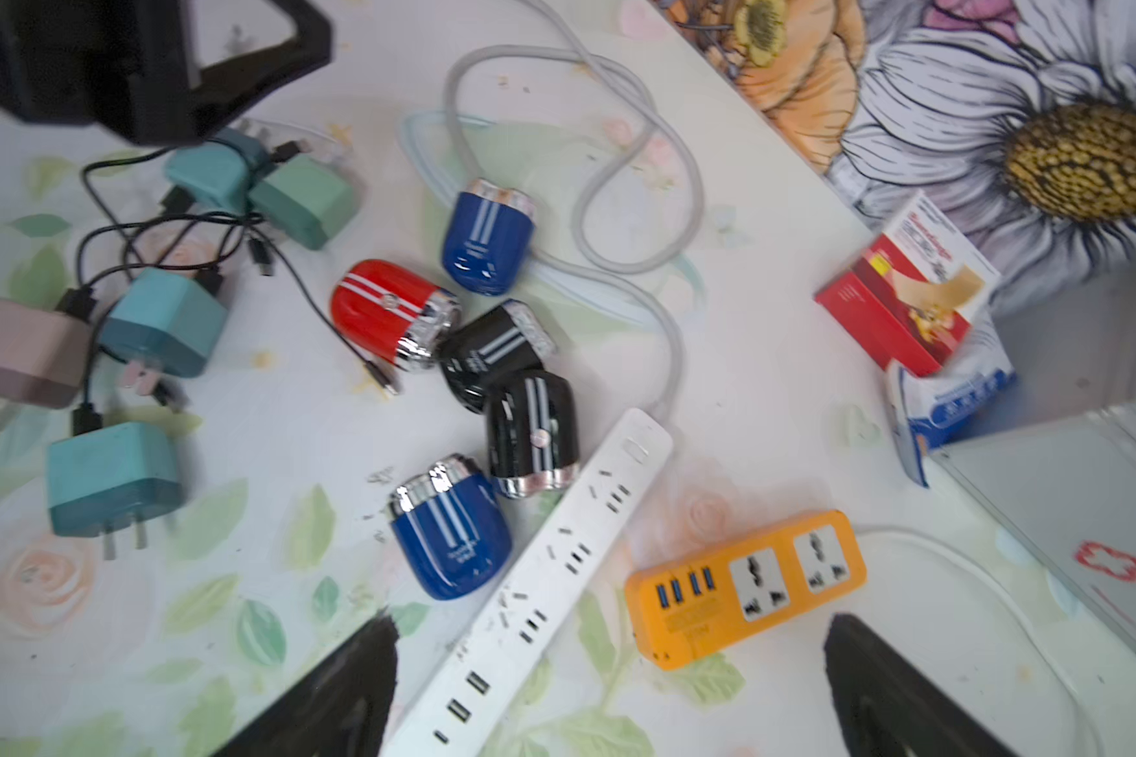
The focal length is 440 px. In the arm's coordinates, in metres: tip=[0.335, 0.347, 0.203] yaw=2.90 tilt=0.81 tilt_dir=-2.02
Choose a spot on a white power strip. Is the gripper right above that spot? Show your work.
White power strip: pixel (551, 573)
Spot straight below the gripper: (548, 576)
Offset right in the picture ≈ 0.002 m
Offset up in the picture ≈ 0.001 m
Picture right, in the arm's axes = (cos(yaw), sin(yaw)) = (cos(2.90), sin(2.90)) = (-0.971, 0.239)
Picture up, in the arm's axes = (-sin(yaw), cos(yaw)) = (-0.239, -0.971)
Move = offset right × picture right + offset up × picture up = 0.002 × (-0.971, 0.239) + 0.001 × (-0.239, -0.971) = (-0.002, 0.000) m
New position = tip + move = (0.335, 0.347) + (-0.002, 0.000) = (0.333, 0.347) m
Distance to move = √((-0.002)² + 0.000²) = 0.002 m
Lined up (within 0.02 m)? 0.002 < 0.02, so yes
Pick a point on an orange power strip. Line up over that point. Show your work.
Orange power strip: pixel (746, 582)
Spot straight below the gripper: (548, 576)
Offset right in the picture ≈ 0.123 m
Offset up in the picture ≈ -0.004 m
Picture right, in the arm's axes = (cos(yaw), sin(yaw)) = (cos(2.90), sin(2.90)) = (-0.971, 0.239)
Picture up, in the arm's axes = (-sin(yaw), cos(yaw)) = (-0.239, -0.971)
Move = offset right × picture right + offset up × picture up = 0.123 × (-0.971, 0.239) + (-0.004) × (-0.239, -0.971) = (-0.118, 0.033) m
New position = tip + move = (0.335, 0.347) + (-0.118, 0.033) = (0.217, 0.380) m
Distance to move = √((-0.118)² + 0.033²) = 0.123 m
Lined up already (within 0.02 m)? 0.123 ≥ 0.02, so no
